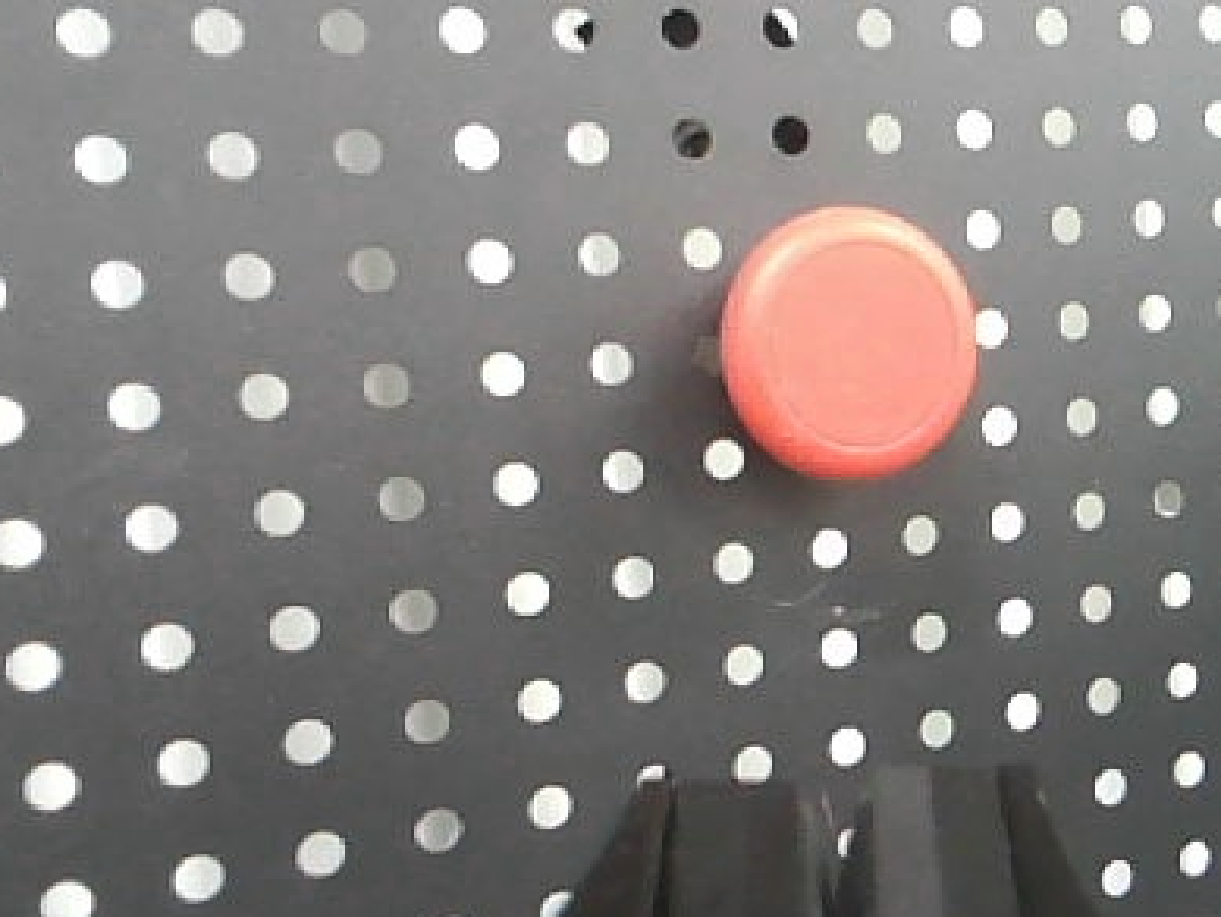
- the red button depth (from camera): 22.5 cm.
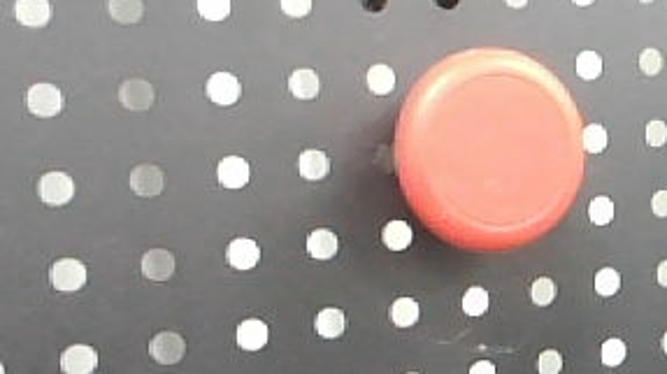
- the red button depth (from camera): 22.5 cm.
